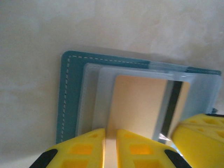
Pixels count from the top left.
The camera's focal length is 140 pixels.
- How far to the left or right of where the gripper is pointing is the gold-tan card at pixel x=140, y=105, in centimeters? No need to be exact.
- right 2 centimeters
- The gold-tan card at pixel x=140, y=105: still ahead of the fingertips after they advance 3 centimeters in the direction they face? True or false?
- false
